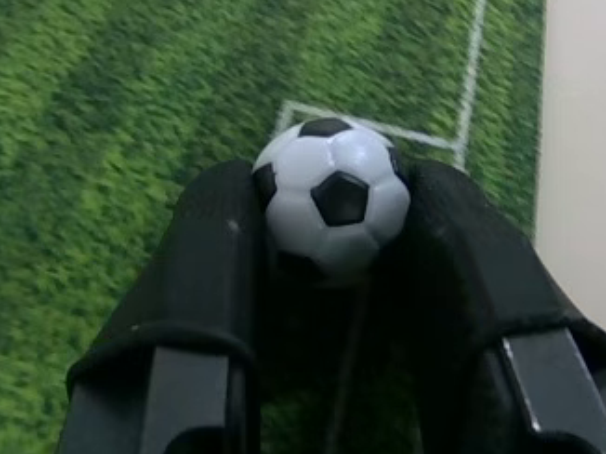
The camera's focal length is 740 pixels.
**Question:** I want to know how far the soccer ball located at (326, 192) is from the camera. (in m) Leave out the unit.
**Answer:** 0.086

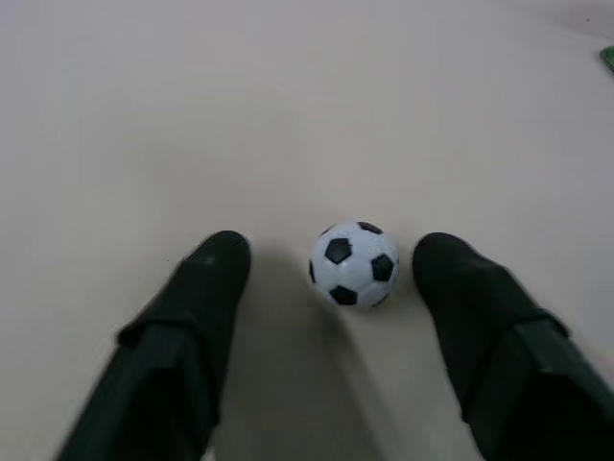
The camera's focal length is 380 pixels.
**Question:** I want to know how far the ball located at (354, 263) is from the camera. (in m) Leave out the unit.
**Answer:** 0.088

